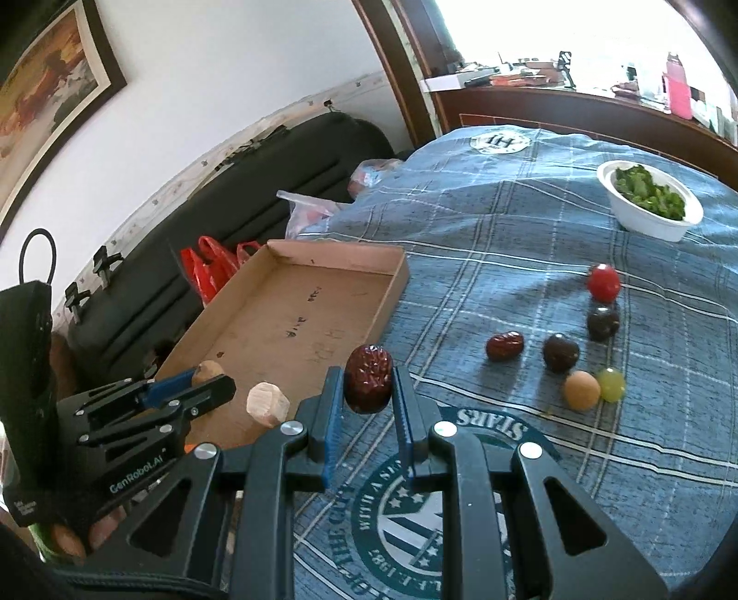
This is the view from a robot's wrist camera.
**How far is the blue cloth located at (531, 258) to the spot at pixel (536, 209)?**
Measured point to point, the blue cloth located at (531, 258) and the spot at pixel (536, 209) are 0.092 metres apart.

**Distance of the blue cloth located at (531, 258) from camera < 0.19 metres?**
no

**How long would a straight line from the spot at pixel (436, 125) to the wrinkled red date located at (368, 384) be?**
In the real scene, the spot at pixel (436, 125) and the wrinkled red date located at (368, 384) are separated by 1.497 metres, point to point.

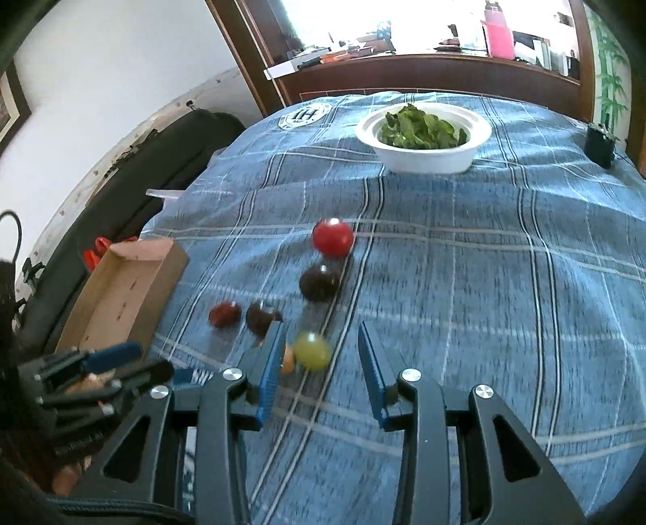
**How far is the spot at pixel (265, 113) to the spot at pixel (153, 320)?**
Measured point to point, the spot at pixel (265, 113) and the spot at pixel (153, 320) are 1.367 metres apart.

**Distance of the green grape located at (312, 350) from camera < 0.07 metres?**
no

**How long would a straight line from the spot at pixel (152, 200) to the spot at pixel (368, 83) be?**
In the real scene, the spot at pixel (152, 200) and the spot at pixel (368, 83) are separated by 1.017 metres, point to point.

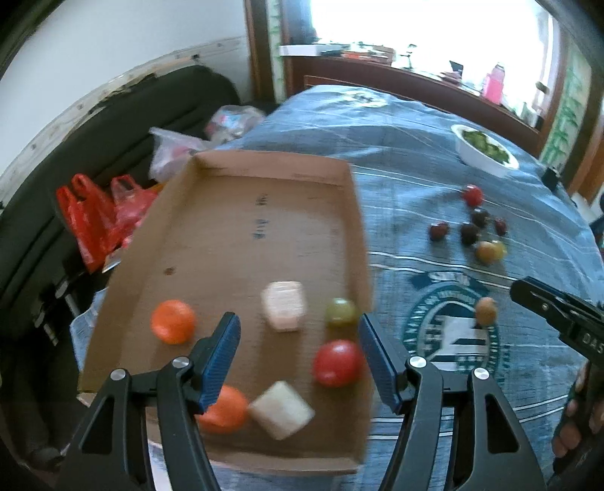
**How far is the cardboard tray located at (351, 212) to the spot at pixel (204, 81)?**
Measured point to point, the cardboard tray located at (351, 212) and the spot at pixel (204, 81) are 1.132 metres apart.

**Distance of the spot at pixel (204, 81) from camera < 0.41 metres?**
no

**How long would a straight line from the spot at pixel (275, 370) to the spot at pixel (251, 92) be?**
In the real scene, the spot at pixel (275, 370) and the spot at pixel (251, 92) are separated by 1.622 metres, point to point.

